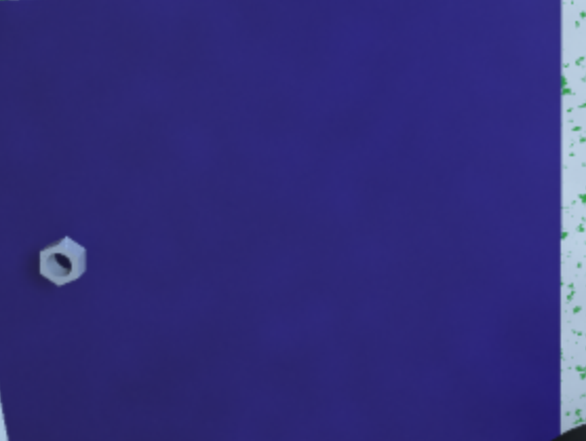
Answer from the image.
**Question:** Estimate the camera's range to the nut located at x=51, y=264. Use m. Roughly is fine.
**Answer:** It's roughly 0.27 m from the lens.

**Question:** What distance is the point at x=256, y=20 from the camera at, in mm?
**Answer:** 240 mm from the camera.

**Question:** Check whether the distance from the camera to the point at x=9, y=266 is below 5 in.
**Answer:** No

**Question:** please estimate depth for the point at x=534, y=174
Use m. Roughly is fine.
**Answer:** Approximately 0.25 m.

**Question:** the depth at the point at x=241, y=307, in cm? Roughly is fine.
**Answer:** It's 27 cm away.

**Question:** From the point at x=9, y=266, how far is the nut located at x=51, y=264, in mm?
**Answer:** Close to 17 mm.

